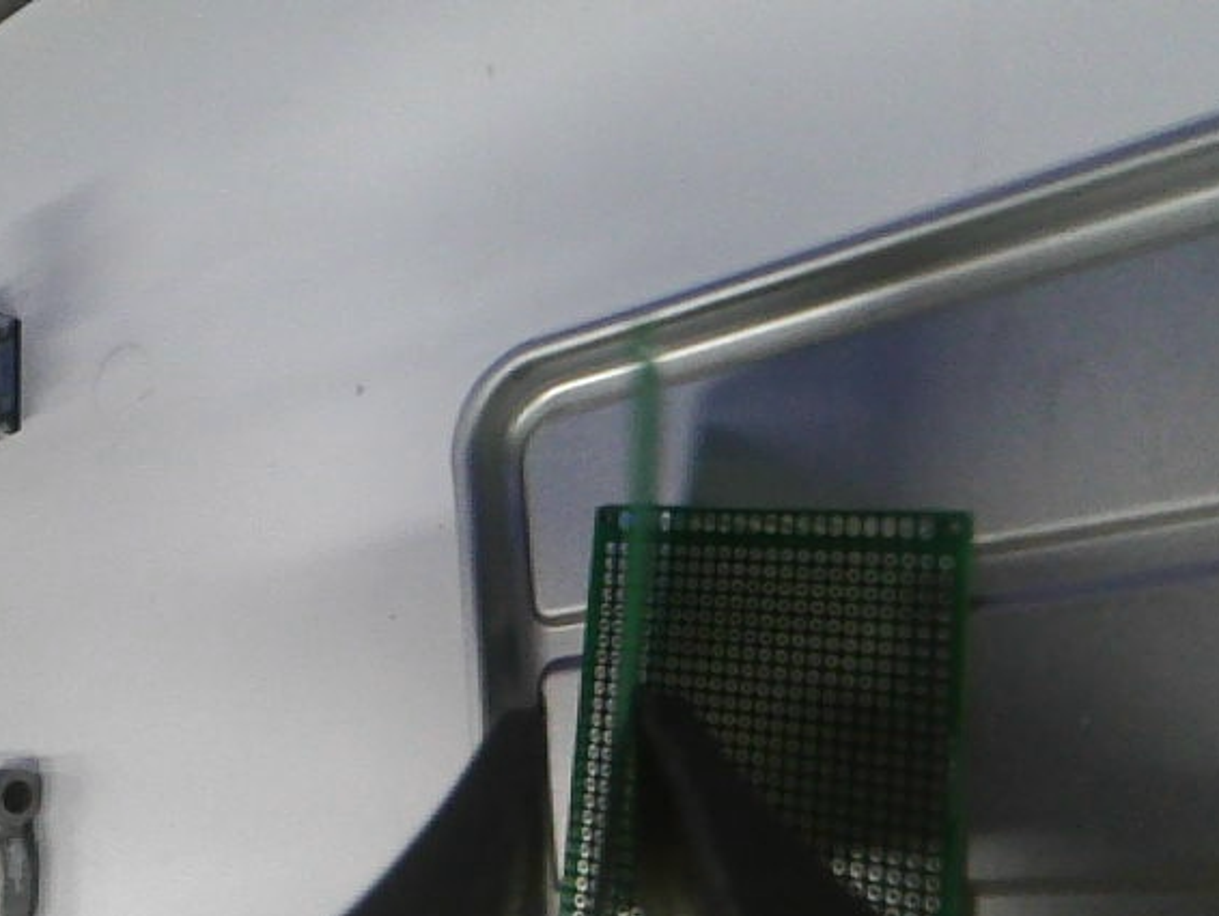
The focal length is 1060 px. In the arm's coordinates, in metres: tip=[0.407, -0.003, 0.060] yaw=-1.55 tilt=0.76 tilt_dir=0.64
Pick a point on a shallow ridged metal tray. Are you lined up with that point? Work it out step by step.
Shallow ridged metal tray: pixel (1034, 356)
Going straight down, the gripper lands at: (760, 772)
Offset right in the picture ~ 0.044 m
Offset up in the picture ~ 0.056 m
Picture right, in the arm's axes = (cos(yaw), sin(yaw)) = (cos(-1.55), sin(-1.55)) = (0.021, -1.000)
Picture up, in the arm's axes = (-sin(yaw), cos(yaw)) = (1.000, 0.021)
Move = offset right * picture right + offset up * picture up = 0.044 * (0.021, -1.000) + 0.056 * (1.000, 0.021) = (0.057, -0.043) m
Goal = tip + move = (0.407, -0.003) + (0.057, -0.043) = (0.464, -0.046) m
Length of the move = sqrt(0.057**2 + (-0.043)**2) = 0.071 m
Lined up (within 0.02 m)? 0.071 >= 0.02, so no
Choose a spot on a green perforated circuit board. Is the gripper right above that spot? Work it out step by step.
Green perforated circuit board: pixel (808, 630)
Going straight down, the gripper lands at: (760, 772)
Offset right in the picture ~ 0.008 m
Offset up in the picture ~ 0.020 m
Picture right, in the arm's axes = (cos(yaw), sin(yaw)) = (cos(-1.55), sin(-1.55)) = (0.021, -1.000)
Picture up, in the arm's axes = (-sin(yaw), cos(yaw)) = (1.000, 0.021)
Move = offset right * picture right + offset up * picture up = 0.008 * (0.021, -1.000) + 0.020 * (1.000, 0.021) = (0.020, -0.008) m
Goal = tip + move = (0.407, -0.003) + (0.020, -0.008) = (0.427, -0.011) m
Length of the move = sqrt(0.020**2 + (-0.008)**2) = 0.022 m
Lined up (within 0.02 m)? 0.022 >= 0.02, so no
